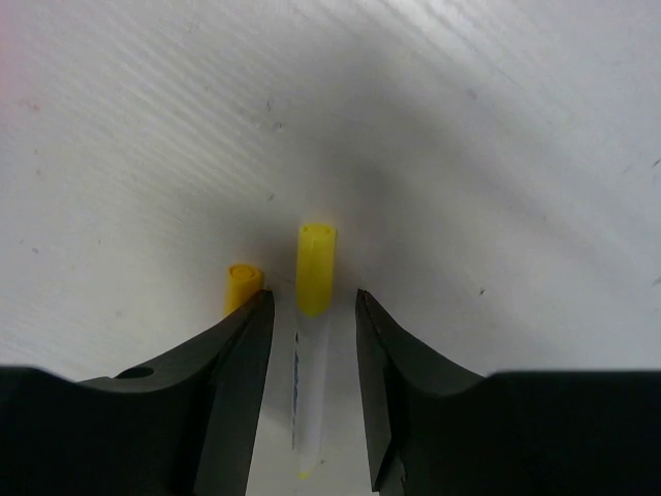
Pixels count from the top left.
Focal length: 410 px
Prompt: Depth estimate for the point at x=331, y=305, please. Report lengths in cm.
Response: 15.1 cm.

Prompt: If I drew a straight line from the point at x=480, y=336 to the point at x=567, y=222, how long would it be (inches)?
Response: 2.0 in.

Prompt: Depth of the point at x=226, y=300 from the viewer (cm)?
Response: 14.9 cm.

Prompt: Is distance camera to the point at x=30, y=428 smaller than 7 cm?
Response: Yes.

